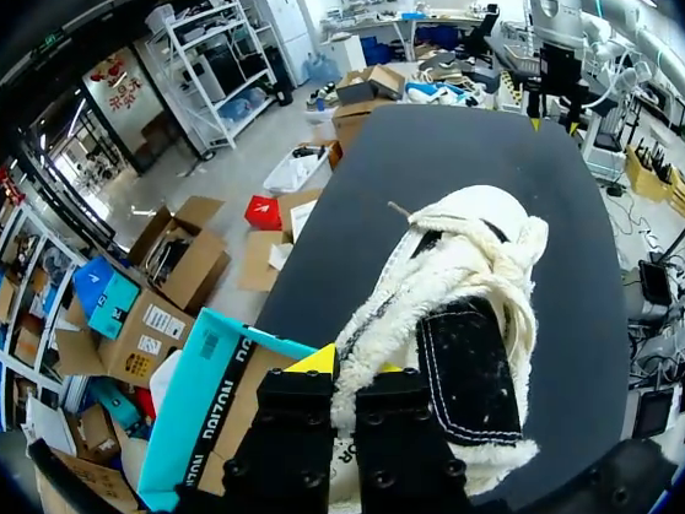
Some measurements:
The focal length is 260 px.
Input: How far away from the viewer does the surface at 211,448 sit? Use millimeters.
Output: 304 millimeters
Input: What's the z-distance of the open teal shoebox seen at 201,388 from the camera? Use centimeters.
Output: 30.2 centimeters
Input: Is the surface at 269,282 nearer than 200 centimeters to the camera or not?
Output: yes
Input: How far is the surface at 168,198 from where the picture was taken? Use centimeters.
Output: 242.6 centimeters
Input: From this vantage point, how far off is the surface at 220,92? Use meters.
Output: 2.164 meters
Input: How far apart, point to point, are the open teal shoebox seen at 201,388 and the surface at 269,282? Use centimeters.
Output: 70.5 centimeters
